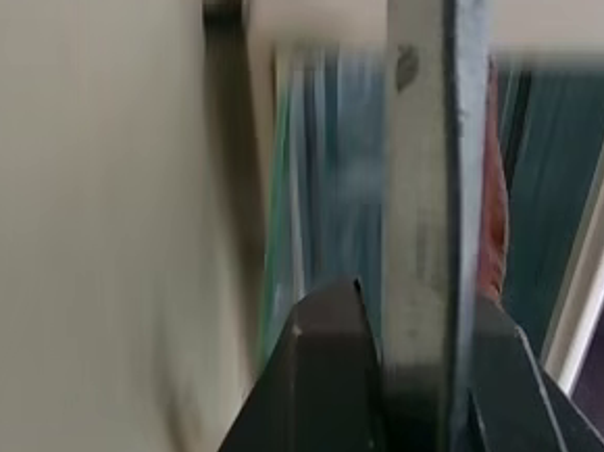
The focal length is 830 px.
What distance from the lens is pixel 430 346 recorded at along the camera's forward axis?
63 mm

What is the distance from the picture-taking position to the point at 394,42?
6.1 cm

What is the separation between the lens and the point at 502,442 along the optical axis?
0.202 feet

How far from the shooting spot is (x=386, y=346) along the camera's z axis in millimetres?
65

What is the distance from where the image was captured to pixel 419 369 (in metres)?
0.064

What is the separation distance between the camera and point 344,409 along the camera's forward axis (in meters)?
0.065

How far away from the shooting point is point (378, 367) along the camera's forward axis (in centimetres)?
7.0

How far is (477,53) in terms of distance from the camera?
59mm

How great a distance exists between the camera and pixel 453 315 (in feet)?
0.203
